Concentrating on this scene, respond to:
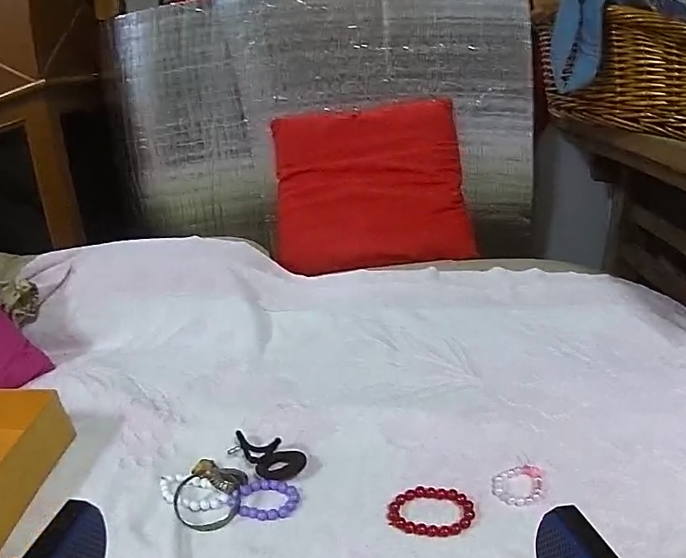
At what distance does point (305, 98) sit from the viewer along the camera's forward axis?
3.769ft

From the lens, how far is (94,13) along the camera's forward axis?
3.765 feet

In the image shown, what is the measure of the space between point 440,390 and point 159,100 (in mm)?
984

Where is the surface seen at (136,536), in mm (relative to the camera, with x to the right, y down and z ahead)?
(-180, 220, 386)

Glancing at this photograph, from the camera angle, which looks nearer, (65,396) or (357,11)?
(65,396)

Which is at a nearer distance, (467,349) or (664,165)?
(467,349)

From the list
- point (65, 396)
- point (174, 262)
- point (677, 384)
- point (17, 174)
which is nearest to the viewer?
point (677, 384)

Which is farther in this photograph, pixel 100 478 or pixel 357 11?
pixel 357 11

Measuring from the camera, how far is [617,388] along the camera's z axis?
536 mm

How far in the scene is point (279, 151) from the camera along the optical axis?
1143 millimetres

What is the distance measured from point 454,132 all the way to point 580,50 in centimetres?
42.1

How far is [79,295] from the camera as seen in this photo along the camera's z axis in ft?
2.643

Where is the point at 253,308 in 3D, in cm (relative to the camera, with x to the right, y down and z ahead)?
(-13.3, 4.3, 76.6)

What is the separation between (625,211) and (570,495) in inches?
39.26

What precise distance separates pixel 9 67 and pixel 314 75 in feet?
2.265

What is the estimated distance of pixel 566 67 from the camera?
748 mm

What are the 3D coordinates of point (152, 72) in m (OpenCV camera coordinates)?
(-0.443, -0.509, 1.118)

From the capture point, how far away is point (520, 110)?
1.112m

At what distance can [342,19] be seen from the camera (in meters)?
1.066

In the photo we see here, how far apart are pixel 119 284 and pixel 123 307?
0.051m

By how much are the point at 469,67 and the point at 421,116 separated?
0.164m

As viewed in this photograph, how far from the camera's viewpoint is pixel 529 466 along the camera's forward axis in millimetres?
437

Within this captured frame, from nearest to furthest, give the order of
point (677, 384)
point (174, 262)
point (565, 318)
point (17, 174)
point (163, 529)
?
point (163, 529) → point (677, 384) → point (565, 318) → point (174, 262) → point (17, 174)
